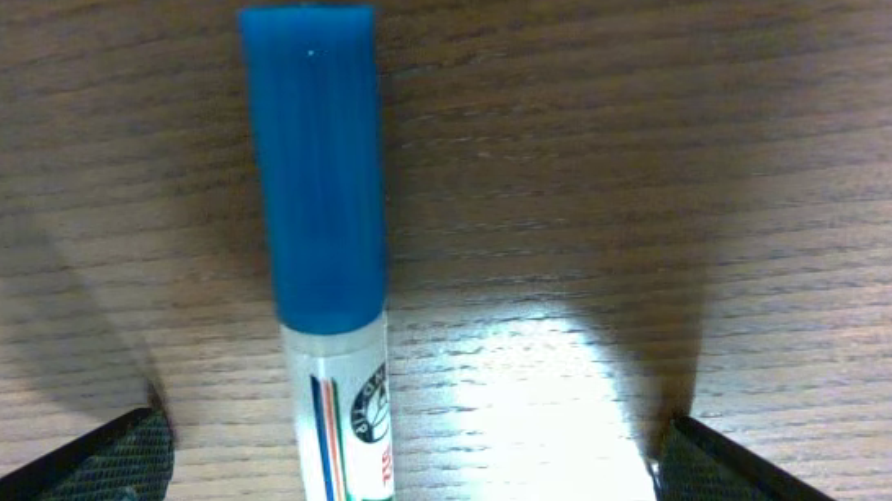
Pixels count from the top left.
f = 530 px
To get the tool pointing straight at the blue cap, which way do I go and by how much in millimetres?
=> left 10, up 53
